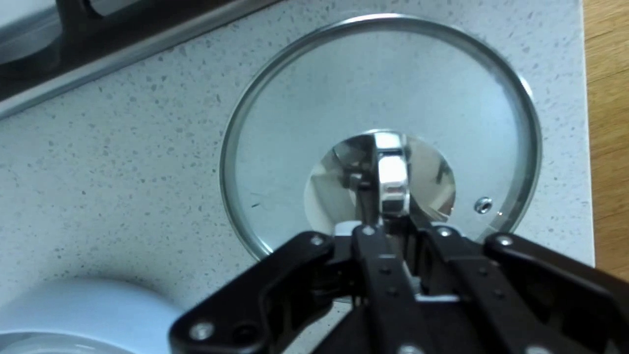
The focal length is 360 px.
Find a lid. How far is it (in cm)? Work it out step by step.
Position in the image: (385, 72)
Edges: (223, 143), (536, 118)
Span in pixels = sqrt((536 - 223)^2 + (143 - 118)^2) = 314 px
Physical span: about 19.6 cm
Distance from the camera = focal length * physical span / span in pixels = 360 * 19.6 / 314 = 22.5 cm
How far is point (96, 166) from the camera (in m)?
0.232
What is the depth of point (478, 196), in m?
0.249
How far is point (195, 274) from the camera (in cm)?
27.2
